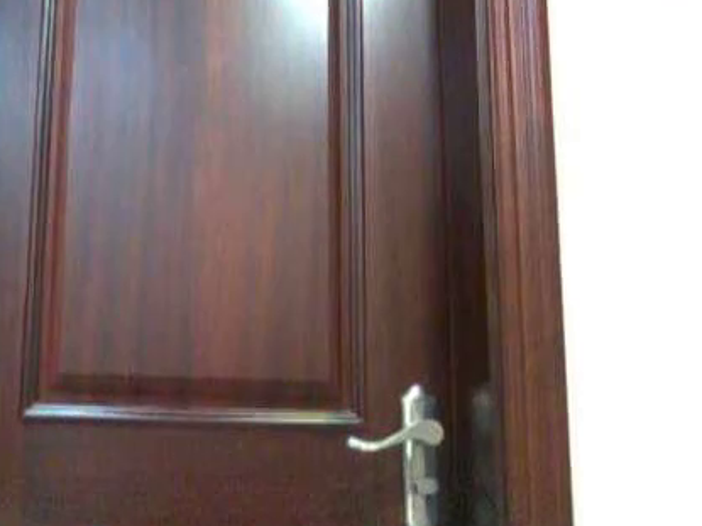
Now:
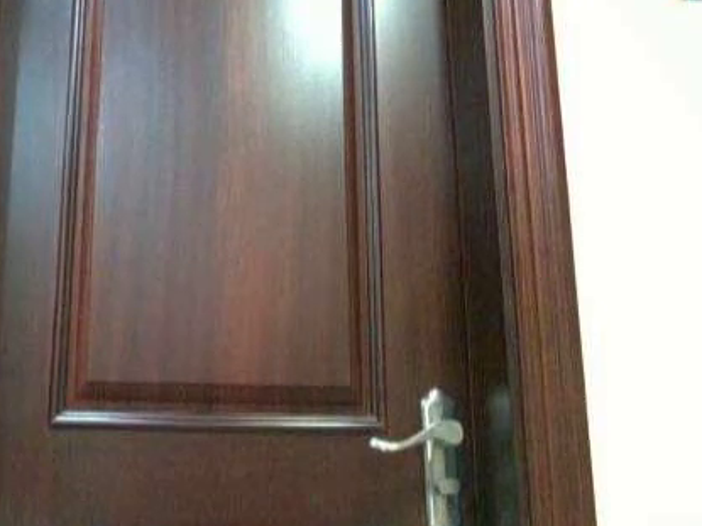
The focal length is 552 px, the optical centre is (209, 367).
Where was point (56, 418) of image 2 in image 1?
[28, 412]
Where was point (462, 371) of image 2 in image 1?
[444, 369]
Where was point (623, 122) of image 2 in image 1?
[613, 115]
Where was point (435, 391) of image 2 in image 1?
[416, 389]
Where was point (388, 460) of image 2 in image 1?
[367, 458]
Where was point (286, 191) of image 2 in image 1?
[267, 178]
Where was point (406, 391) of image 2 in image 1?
[387, 388]
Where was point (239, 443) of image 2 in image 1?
[216, 440]
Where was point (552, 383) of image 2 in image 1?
[533, 385]
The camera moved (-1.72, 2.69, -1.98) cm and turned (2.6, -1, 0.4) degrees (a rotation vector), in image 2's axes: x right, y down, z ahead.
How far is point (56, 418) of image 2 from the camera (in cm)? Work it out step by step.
Same point in image 1: (28, 412)
Lens distortion: small, but non-square pixels can throw off triangulation
Estimated depth ≈ 72.4 cm
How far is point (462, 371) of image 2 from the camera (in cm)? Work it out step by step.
Same point in image 1: (444, 369)
Lens distortion: small
Without the rotation = (444, 369) rotated by (-2.6, 1, -0.4) degrees = (456, 392)
Parallax in y = 392 − 371 = 21 px
Pixels from centre = 392 − 367 = 25 px
Depth = (focal length × move down − pixels from centre × move ahead) / parallax = (552 × 2.69 − 25 × (-1.98)) / 21 = (1484.88 − (-49.5)) / 21 = 1534.38 / 21 = 73.1 cm
